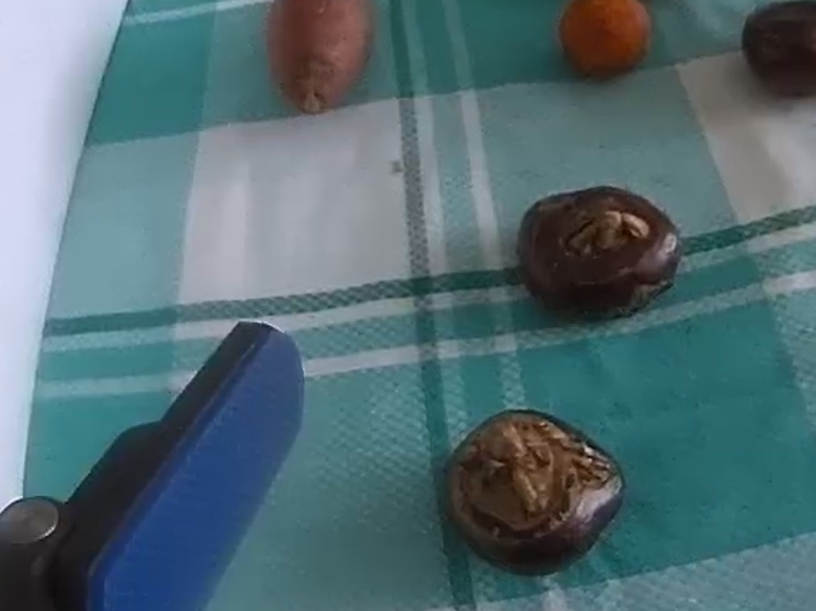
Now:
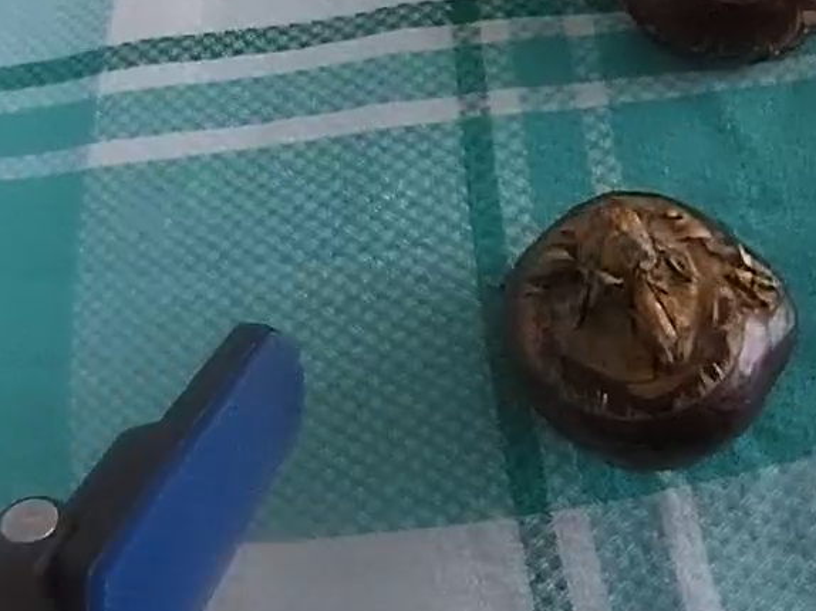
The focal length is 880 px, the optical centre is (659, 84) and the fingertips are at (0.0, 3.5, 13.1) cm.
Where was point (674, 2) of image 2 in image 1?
[554, 284]
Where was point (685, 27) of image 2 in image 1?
[563, 299]
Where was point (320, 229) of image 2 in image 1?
[331, 432]
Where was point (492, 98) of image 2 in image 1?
[440, 347]
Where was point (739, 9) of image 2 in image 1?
[596, 287]
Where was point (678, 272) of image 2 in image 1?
[541, 459]
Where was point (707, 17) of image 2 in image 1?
[576, 292]
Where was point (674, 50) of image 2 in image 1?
[558, 312]
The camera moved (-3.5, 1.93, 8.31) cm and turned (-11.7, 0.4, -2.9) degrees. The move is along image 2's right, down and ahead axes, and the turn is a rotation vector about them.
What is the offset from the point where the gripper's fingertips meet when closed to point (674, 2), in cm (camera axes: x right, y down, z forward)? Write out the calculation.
Same point in image 1: (554, 284)
Lens distortion: small
Without the rotation = (554, 284) rotated by (11.7, -0.4, 2.9) degrees = (545, 96)
Disparity in x = 545 - 674 = -129 px
Pixels from centre = 545 - 659 = -114 px
Depth = (focal length * move right - pixels from centre * move ahead) / disparity = (880 * (-3.5) - (-114) * 8.31) / (-129) = (-3080 - (-947.34)) / (-129) = -2132.66 / (-129) = 16.5 cm
Right of the camera = (x - centre x) * depth / focal length = (674 - 659) * 16.5 / 880 = 0.3 cm
Down from the camera = (y - centre y) * depth / focal length = (2 - 84) * 16.5 / 880 = -1.5 cm
Offset = (right, down, depth) - fingertips = (0.3, -1.5, 16.5) - (0.0, 3.5, 13.1) = (0.3, -5.0, 3.4) cm
If I closed now, would that point be between the fingertips? no
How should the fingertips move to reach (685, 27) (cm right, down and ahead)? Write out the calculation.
Same point in image 1: (563, 299)
Lens distortion: small
Without the rotation = (563, 299) rotated by (11.7, -0.4, 2.9) degrees = (553, 110)
Disparity in x = 553 - 685 = -132 px
Pixels from centre = 553 - 659 = -106 px
Depth = (focal length * move right - pixels from centre * move ahead) / disparity = (880 * (-3.5) - (-106) * 8.31) / (-132) = (-3080 - (-880.86)) / (-132) = -2199.14 / (-132) = 16.7 cm
Right of the camera = (x - centre x) * depth / focal length = (685 - 659) * 16.7 / 880 = 0.5 cm
Down from the camera = (y - centre y) * depth / focal length = (27 - 84) * 16.7 / 880 = -1.1 cm
Offset = (right, down, depth) - fingertips = (0.5, -1.1, 16.7) - (0.0, 3.5, 13.1) = (0.5, -4.6, 3.6) cm
If I closed now, would that point be between the fingertips? no
